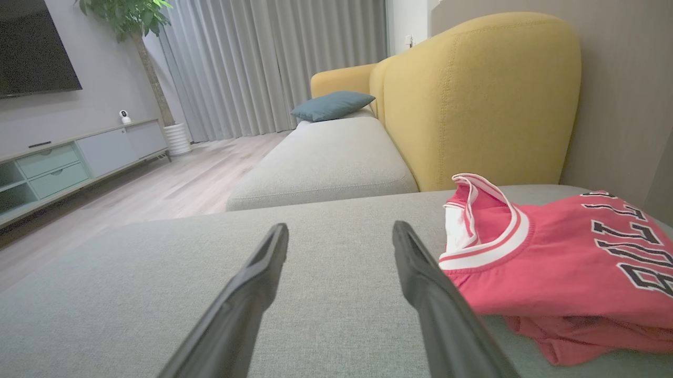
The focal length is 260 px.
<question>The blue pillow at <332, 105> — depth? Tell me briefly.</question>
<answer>Roughly 67.2 in.</answer>
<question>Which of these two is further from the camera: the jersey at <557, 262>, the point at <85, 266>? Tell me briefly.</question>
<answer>Looks like the point at <85, 266>.</answer>
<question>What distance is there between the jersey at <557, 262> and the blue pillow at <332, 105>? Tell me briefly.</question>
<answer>Straight line: 66.3 in.</answer>
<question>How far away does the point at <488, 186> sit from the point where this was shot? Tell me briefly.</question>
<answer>Roughly 11.9 in from the viewpoint.</answer>
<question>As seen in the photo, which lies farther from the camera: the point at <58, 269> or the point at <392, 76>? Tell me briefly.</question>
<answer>The farther one is the point at <392, 76>.</answer>
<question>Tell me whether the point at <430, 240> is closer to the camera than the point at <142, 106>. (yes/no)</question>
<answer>yes</answer>
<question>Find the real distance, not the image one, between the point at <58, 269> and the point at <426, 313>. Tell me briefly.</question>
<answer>Somewhere around 25.6 in.</answer>
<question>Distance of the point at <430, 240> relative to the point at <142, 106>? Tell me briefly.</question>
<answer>Approximately 149.7 in.</answer>
